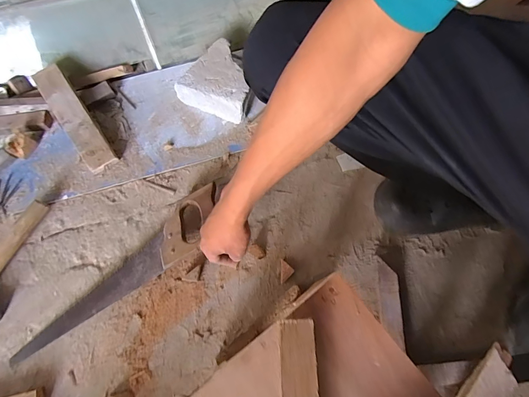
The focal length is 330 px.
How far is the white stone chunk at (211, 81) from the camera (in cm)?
62.4
